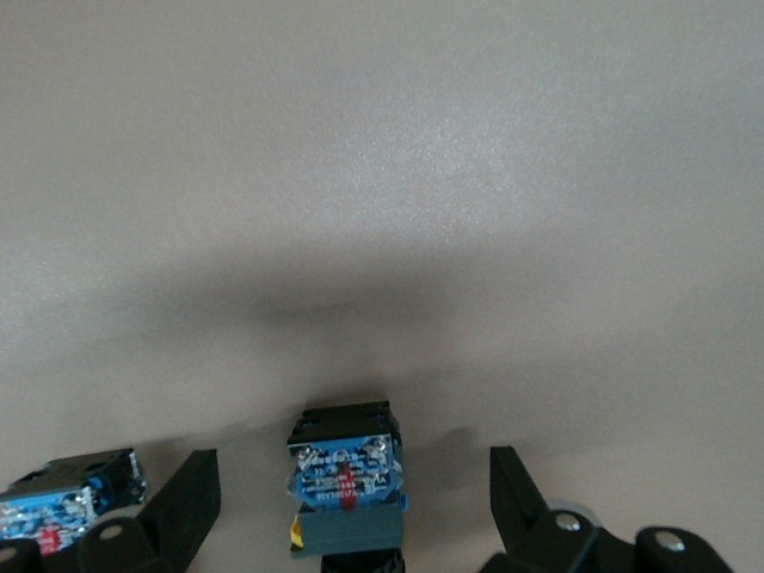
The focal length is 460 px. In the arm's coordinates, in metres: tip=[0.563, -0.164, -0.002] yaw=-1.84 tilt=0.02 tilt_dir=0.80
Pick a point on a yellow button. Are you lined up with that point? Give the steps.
Yellow button: at (346, 472)
Going straight down, the gripper lands at: (354, 456)
Gap right in the image ≈ -0.001 m
Gap up in the image ≈ 0.002 m
Image right, in the arm's axes = (cos(yaw), sin(yaw)) = (cos(-1.84), sin(-1.84)) = (-0.266, -0.964)
Image up, in the arm's axes = (-sin(yaw), cos(yaw)) = (0.964, -0.266)
Move = gap right × image right + gap up × image up = -0.001 × (-0.266, -0.964) + 0.002 × (0.964, -0.266) = (0.002, 0.000) m
New position = tip + move = (0.563, -0.164) + (0.002, 0.000) = (0.565, -0.164) m
Length of the move = √(0.002² + 0.000²) = 0.002 m
Lined up (within 0.02 m)? 0.002 < 0.02, so yes
